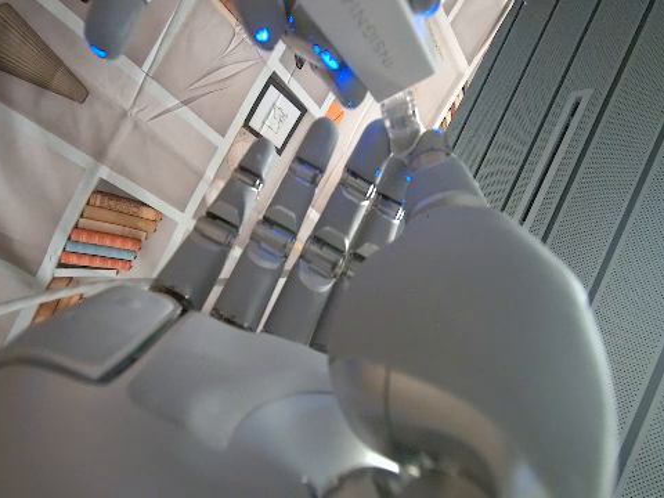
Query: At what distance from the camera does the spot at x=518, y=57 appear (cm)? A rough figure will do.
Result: 176cm or so.
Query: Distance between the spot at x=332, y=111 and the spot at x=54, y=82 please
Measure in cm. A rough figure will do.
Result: About 49cm.
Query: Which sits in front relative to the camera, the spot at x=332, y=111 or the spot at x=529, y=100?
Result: The spot at x=332, y=111 is closer.
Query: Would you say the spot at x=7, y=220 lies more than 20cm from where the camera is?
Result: yes
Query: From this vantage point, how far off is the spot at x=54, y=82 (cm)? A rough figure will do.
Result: Maybe 40cm.
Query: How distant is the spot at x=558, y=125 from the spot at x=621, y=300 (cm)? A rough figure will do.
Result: Estimated: 77cm.
